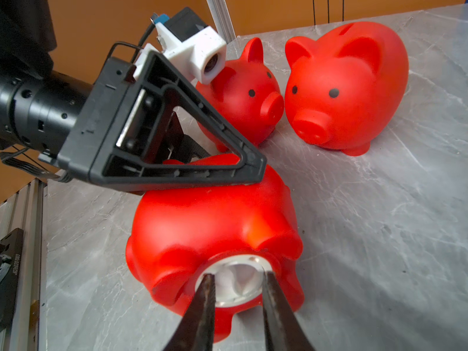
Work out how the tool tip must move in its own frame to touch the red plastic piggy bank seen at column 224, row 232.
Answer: 0.8 cm to the left, 2.1 cm up, 1.0 cm forward
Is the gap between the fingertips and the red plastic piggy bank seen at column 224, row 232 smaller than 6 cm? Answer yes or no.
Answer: Yes
